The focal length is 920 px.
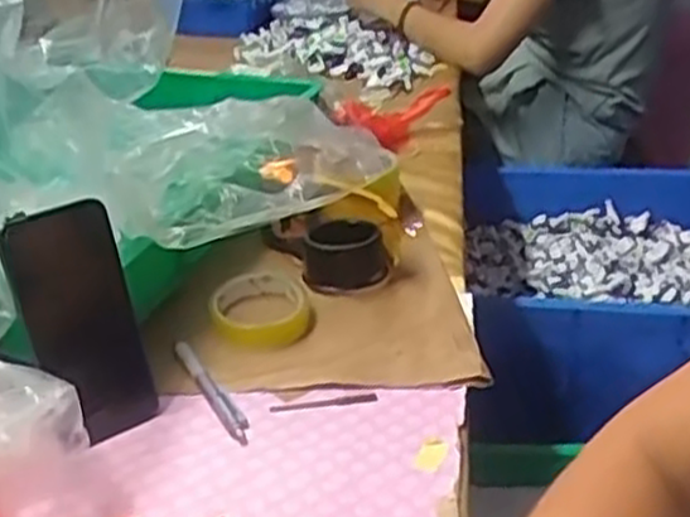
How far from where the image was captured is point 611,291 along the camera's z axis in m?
1.371

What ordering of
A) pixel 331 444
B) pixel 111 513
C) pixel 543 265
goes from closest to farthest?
1. pixel 111 513
2. pixel 331 444
3. pixel 543 265

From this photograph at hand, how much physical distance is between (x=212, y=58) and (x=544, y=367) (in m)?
1.205

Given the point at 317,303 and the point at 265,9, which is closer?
the point at 317,303

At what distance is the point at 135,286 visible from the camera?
28.60 inches

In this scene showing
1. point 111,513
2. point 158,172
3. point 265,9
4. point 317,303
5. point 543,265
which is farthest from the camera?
point 265,9

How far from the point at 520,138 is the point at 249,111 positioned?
1026 mm

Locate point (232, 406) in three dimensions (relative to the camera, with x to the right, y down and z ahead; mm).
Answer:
(-83, 110, 686)

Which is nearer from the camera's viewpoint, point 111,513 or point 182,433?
point 111,513

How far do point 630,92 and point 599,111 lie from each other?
0.257 feet

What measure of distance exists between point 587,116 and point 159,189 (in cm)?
116.9

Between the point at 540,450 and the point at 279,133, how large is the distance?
47.2 cm

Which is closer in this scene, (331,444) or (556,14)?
(331,444)

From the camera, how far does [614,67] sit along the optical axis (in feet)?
5.683

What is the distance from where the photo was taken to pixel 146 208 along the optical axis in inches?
30.20

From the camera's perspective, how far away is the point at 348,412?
0.685 meters

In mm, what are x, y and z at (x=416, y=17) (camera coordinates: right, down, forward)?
(135, -454, 1737)

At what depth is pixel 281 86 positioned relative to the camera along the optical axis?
1287 millimetres

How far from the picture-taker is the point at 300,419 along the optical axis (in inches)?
26.84

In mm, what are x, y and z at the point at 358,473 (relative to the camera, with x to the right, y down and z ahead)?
(9, 145, 625)

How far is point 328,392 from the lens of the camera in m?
0.705

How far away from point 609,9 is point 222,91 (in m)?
0.816

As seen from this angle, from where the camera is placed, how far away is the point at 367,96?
1.459m
